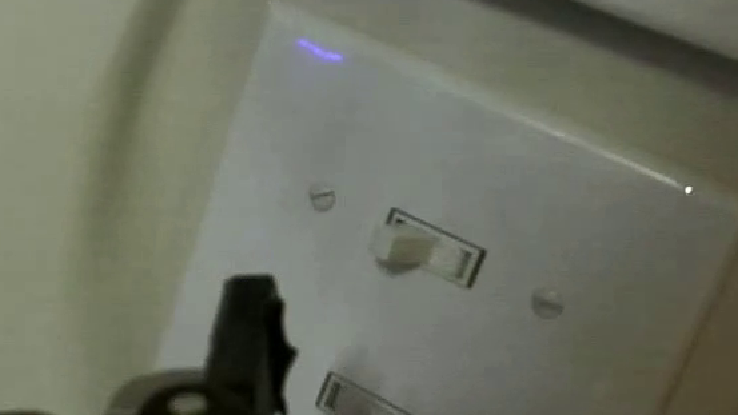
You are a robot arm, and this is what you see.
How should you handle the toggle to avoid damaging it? Push it gently along its slot with a closed fingertip, and stop once it clicks over.
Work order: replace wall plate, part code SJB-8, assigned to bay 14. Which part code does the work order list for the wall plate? SJB-8
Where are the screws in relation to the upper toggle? There is one screw on either side of the upper toggle.
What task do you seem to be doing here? Flipping a light switch
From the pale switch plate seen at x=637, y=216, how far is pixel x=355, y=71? about 0.074 m
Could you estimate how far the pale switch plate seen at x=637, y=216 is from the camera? about 0.216 m
